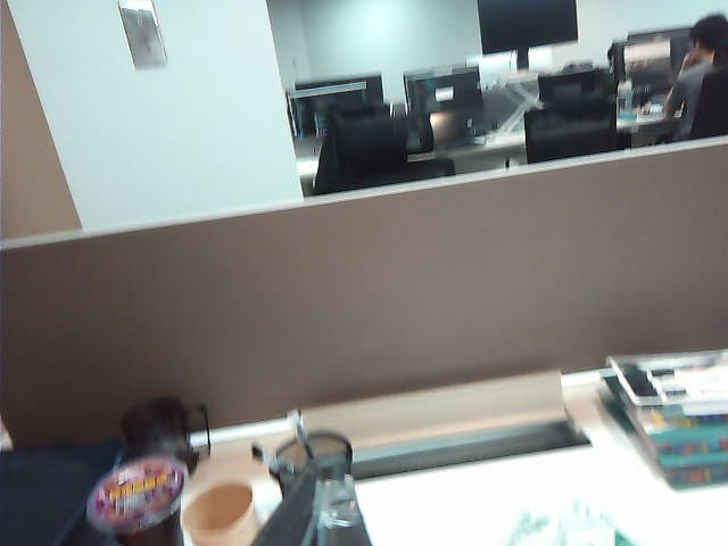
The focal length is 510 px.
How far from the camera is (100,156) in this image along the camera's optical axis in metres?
1.81

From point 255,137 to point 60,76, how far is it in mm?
719

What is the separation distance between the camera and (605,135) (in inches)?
106.37

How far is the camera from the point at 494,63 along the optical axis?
3.99m

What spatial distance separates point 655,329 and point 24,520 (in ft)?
2.70

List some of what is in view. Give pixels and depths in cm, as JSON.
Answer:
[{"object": "paper cup", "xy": [217, 512], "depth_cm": 53.8}]

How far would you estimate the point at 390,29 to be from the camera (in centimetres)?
461.8

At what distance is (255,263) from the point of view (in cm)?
66.3

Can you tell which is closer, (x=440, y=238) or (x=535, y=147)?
(x=440, y=238)

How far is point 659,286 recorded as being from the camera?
725 mm

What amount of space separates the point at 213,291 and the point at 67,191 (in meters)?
1.41

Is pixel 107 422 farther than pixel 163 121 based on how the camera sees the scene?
No

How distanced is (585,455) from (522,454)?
7.5 centimetres

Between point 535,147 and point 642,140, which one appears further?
point 642,140

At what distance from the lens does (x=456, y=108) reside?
396.4 centimetres

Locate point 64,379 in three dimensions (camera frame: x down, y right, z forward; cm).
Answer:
(14.2, -41.8, 70.2)

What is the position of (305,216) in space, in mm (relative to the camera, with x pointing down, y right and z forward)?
(-72, -86, 646)

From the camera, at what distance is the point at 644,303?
2.408 ft
